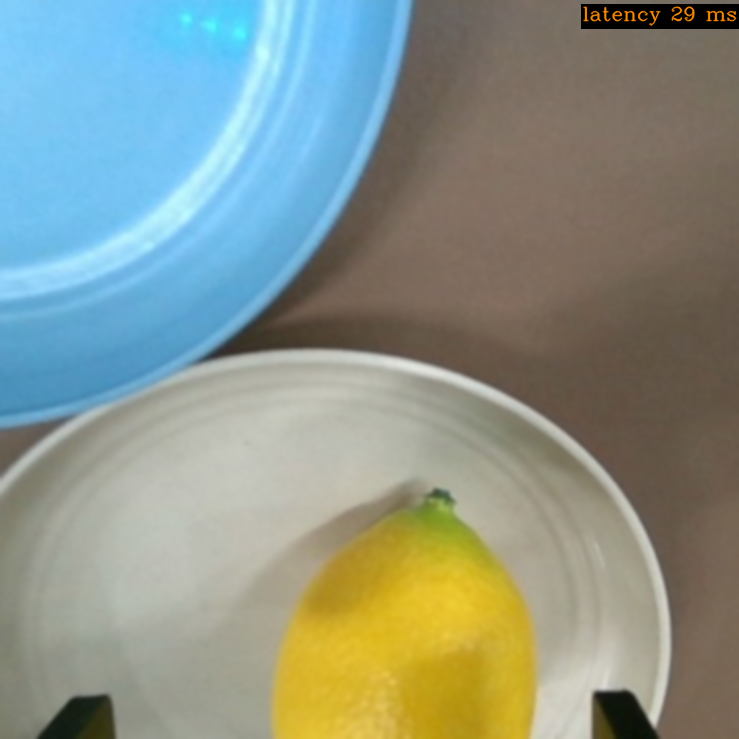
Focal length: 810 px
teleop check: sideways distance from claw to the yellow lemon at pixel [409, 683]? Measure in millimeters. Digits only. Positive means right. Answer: 11
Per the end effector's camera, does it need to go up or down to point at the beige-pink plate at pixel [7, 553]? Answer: up
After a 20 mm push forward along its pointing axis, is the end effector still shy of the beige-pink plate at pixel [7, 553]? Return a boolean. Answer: True
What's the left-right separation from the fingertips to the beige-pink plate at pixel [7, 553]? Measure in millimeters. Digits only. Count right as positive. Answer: -91
